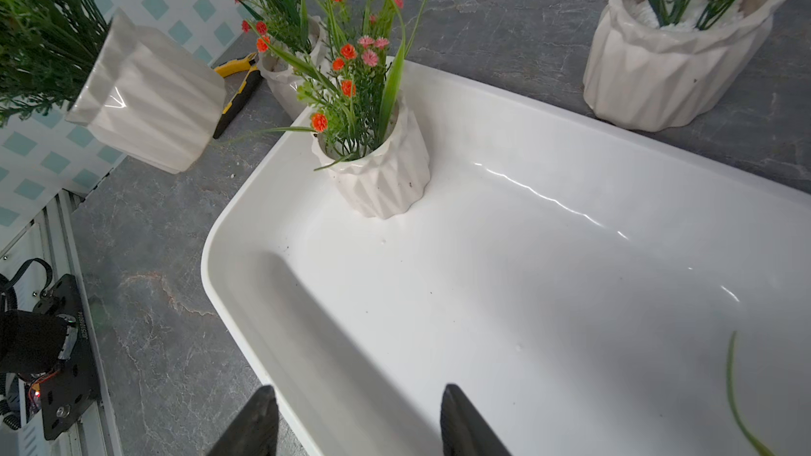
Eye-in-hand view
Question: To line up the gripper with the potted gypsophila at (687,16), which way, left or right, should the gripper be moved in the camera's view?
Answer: Right

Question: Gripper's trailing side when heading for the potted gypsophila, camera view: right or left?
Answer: Left

